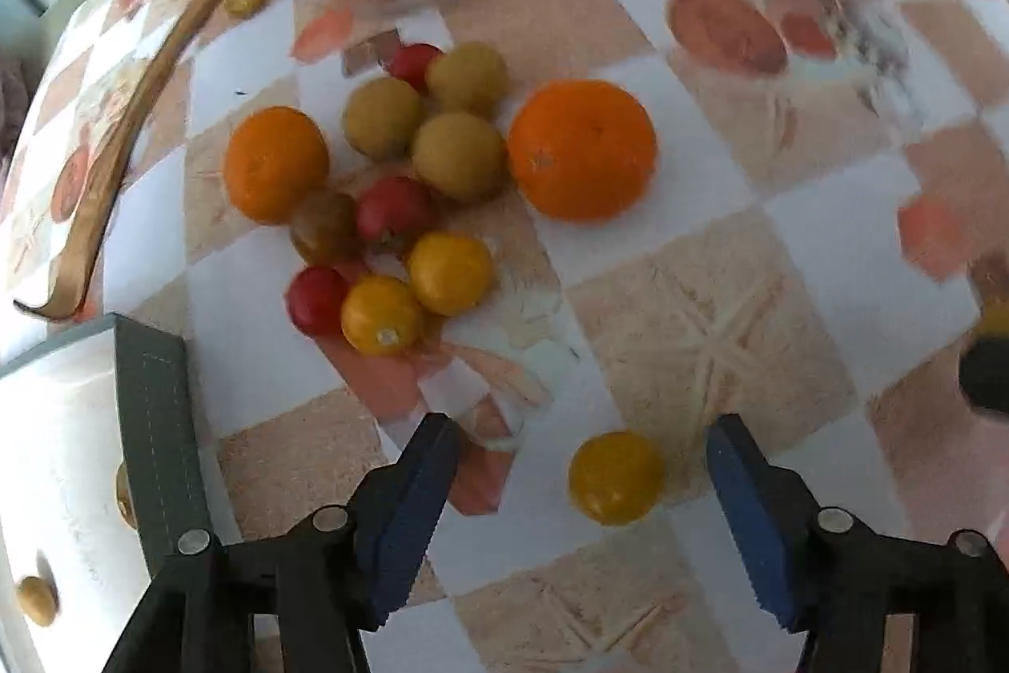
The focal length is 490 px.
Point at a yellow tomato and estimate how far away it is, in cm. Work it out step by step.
Pixel: (617, 471)
Opposite edges: (568, 478), (665, 478)
Apparent size = 665 − 568 = 97 px
True size ≈ 2.3 cm
Distance from the camera = focal length × true size ÷ apparent size = 490 × 2.3 ÷ 97 = 11.6 cm
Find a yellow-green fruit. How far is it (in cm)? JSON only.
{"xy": [470, 77], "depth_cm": 13.3}
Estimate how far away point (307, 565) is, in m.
0.06
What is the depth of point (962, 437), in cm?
11.7
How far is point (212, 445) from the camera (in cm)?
12.5
